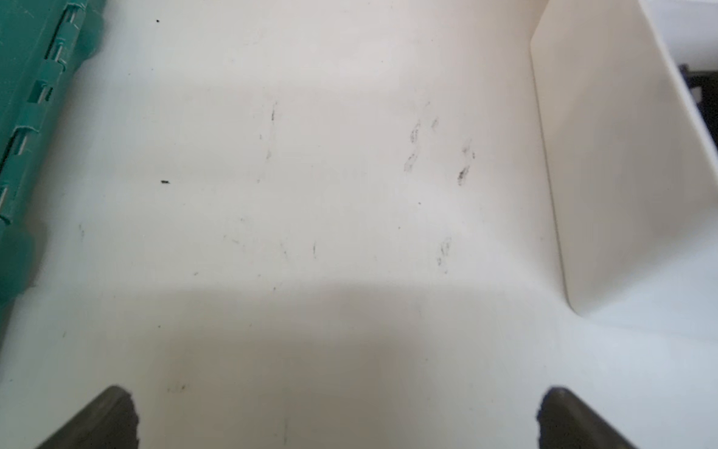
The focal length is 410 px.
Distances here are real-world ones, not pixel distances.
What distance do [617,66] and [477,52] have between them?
98 millimetres

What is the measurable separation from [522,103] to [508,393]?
0.433 ft

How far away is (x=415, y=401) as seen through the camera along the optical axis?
0.150 metres

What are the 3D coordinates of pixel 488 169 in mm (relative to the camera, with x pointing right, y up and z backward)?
(60, 25, -193)

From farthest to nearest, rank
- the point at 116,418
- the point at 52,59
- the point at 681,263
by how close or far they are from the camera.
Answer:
the point at 52,59, the point at 681,263, the point at 116,418

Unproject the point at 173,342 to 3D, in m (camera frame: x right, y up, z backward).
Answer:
(-0.069, -0.040, -0.153)

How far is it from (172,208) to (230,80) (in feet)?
0.247

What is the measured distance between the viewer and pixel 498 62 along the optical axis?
0.223 m

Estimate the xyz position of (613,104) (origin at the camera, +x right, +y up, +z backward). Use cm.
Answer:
(8.7, 3.9, -14.2)

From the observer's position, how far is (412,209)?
0.181 meters

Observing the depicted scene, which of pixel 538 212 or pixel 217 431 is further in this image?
pixel 538 212

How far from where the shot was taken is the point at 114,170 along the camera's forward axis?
181 millimetres

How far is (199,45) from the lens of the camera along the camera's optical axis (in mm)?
219

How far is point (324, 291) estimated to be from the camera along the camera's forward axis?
164 millimetres

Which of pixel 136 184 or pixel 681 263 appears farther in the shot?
pixel 136 184

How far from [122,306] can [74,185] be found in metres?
0.062

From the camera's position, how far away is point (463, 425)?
0.148m

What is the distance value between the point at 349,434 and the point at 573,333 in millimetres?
90

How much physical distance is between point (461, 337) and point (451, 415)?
0.025m

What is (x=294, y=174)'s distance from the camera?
0.186 m

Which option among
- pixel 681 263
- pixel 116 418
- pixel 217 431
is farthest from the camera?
pixel 217 431

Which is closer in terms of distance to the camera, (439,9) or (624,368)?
(624,368)

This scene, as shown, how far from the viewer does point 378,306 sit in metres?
0.163
